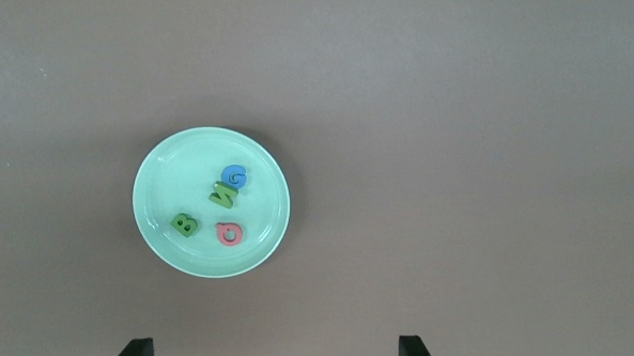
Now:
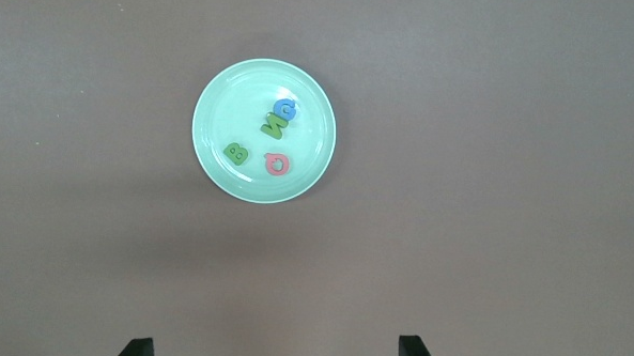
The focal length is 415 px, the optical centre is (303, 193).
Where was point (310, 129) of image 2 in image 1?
[263, 196]
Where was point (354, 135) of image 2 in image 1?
[311, 198]
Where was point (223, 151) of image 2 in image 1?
[170, 223]
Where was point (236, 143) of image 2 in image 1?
[184, 214]
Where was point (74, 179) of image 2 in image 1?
[8, 262]
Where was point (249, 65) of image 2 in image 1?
[189, 134]
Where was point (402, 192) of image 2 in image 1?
[366, 254]
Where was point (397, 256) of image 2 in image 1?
[365, 318]
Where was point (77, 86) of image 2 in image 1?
[0, 163]
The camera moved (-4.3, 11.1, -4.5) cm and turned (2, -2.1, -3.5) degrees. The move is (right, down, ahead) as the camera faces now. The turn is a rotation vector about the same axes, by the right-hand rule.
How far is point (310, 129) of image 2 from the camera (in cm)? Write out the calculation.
Same point in image 1: (263, 196)
Lens distortion: small
With the camera's turn undone = (263, 196) rotated by (-2, 2.1, 3.5) degrees = (278, 208)
Disparity in y = 208 − 129 = 79 px
Pixels from centre = 208 − 193 = 15 px
Depth = (focal length × move down − pixels from centre × move ahead) ÷ disparity = (415 × 11.1 − 15 × (-4.5)) ÷ 79 = (4606.5 − (-67.5)) ÷ 79 = 4674 ÷ 79 = 59.2 cm
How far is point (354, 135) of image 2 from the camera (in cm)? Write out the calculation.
Same point in image 1: (311, 198)
Lens distortion: small
With the camera's turn undone = (311, 198) rotated by (-2, 2.1, 3.5) degrees = (325, 213)
Disparity in y = 213 − 135 = 78 px
Pixels from centre = 213 − 193 = 20 px
Depth = (focal length × move down − pixels from centre × move ahead) ÷ disparity = (415 × 11.1 − 20 × (-4.5)) ÷ 78 = (4606.5 − (-90)) ÷ 78 = 4696.5 ÷ 78 = 60.2 cm
